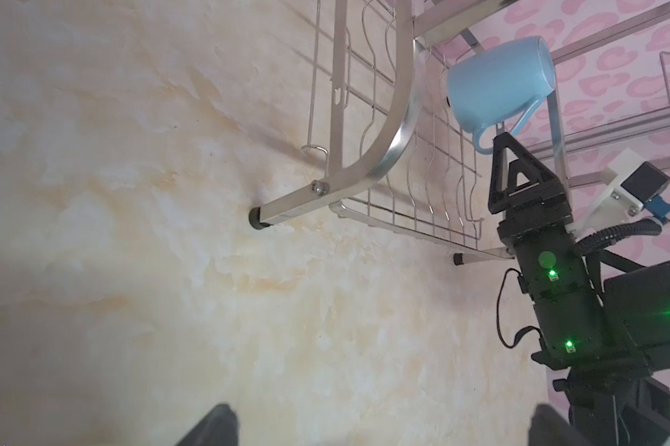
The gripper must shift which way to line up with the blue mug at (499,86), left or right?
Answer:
Right, judging by the image.
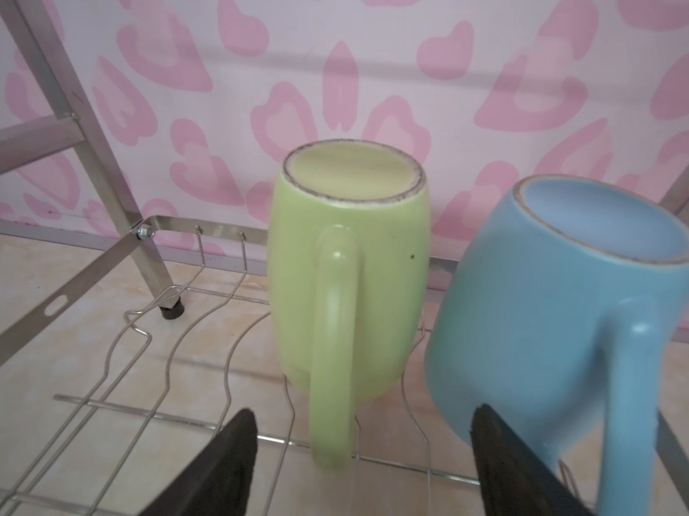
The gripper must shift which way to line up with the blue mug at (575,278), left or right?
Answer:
Right, judging by the image.
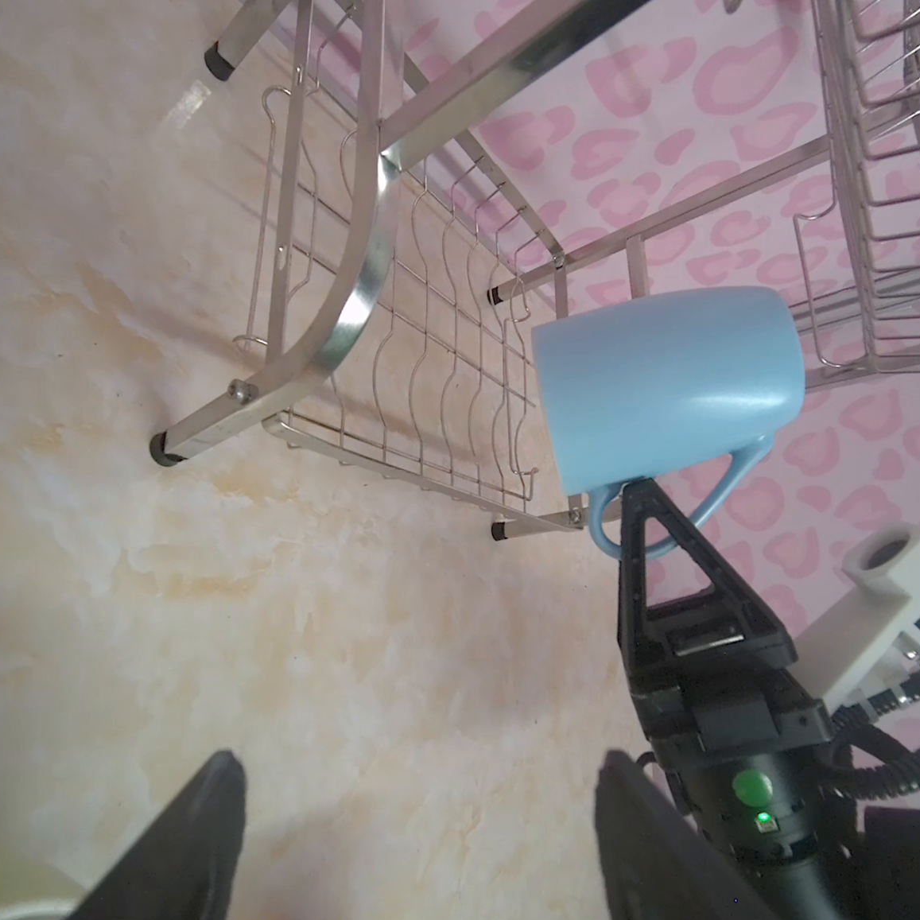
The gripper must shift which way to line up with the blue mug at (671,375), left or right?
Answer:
Right, judging by the image.
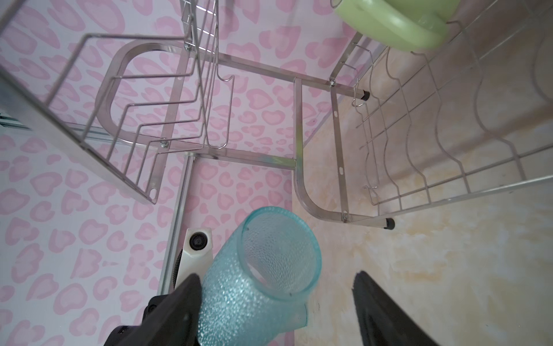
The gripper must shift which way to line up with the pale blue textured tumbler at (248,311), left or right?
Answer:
Left, judging by the image.
